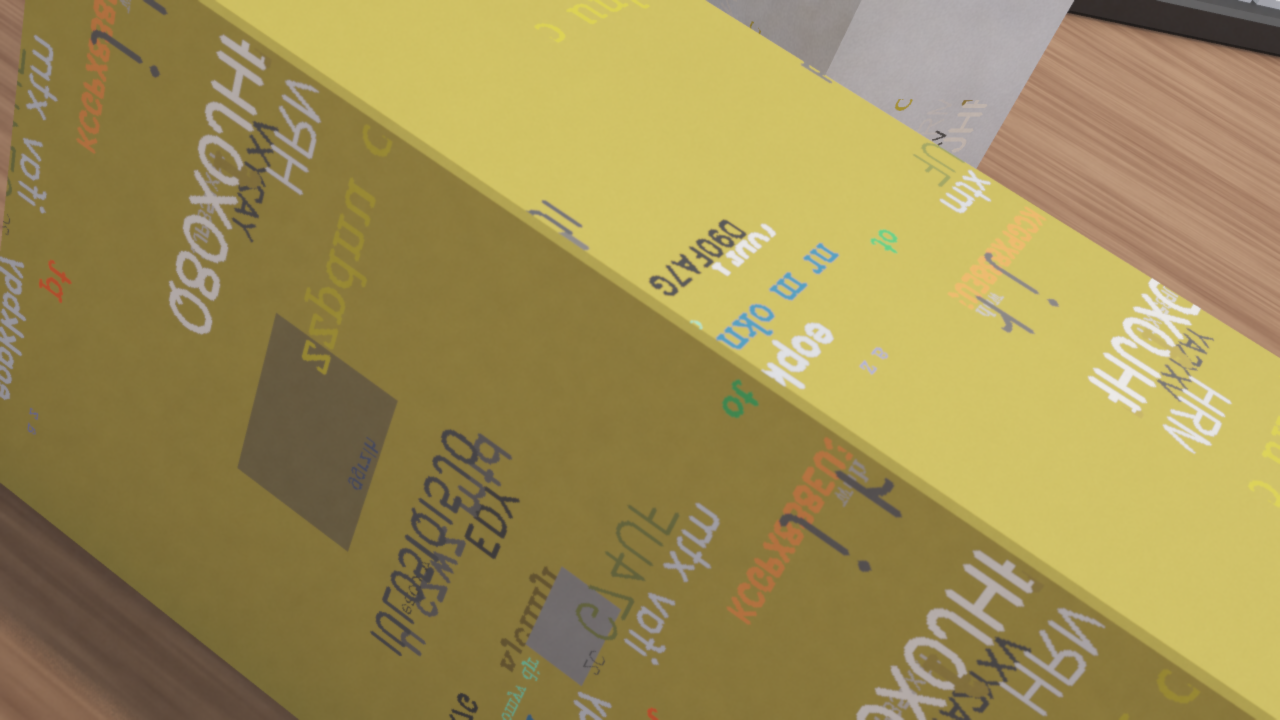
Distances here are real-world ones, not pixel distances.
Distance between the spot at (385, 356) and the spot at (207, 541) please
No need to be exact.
5 centimetres
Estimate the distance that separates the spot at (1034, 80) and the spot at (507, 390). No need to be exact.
34 centimetres
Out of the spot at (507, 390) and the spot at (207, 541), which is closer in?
the spot at (507, 390)
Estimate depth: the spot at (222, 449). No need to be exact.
22 centimetres
